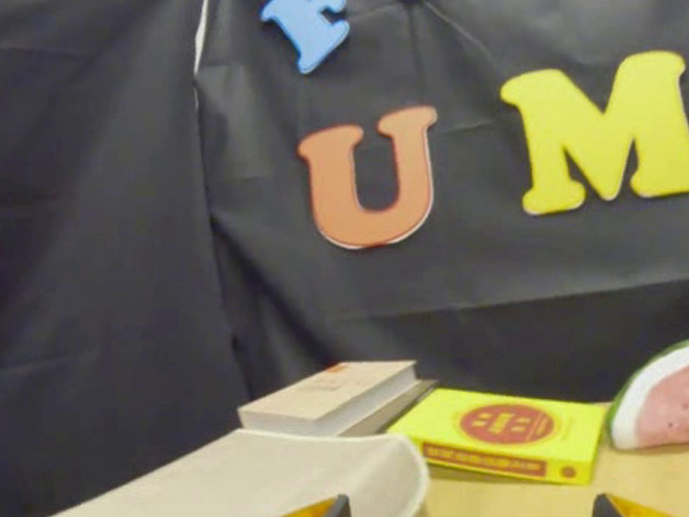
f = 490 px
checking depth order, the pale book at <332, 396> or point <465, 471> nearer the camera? That's point <465, 471>.
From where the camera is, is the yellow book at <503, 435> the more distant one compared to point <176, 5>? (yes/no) No
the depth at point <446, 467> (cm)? Roughly 59.7 centimeters from the viewpoint.
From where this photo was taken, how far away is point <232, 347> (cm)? Close to 123.0 centimeters.
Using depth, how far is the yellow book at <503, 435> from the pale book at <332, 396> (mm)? That's roughly 257 millimeters.
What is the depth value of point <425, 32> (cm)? Maybe 100.8 centimeters.
